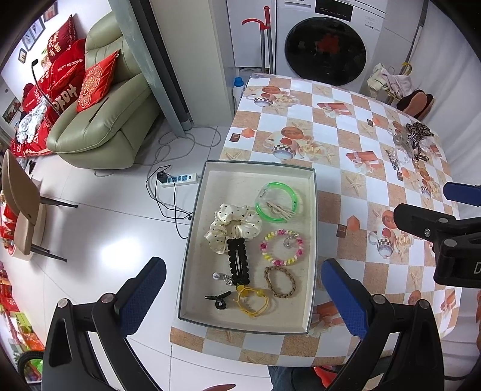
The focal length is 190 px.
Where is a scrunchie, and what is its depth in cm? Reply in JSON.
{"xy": [233, 226], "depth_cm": 31.4}
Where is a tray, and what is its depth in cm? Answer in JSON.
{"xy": [313, 210], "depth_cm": 32.2}
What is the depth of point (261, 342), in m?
0.25
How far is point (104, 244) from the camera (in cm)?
93.1
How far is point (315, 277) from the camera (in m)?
0.26
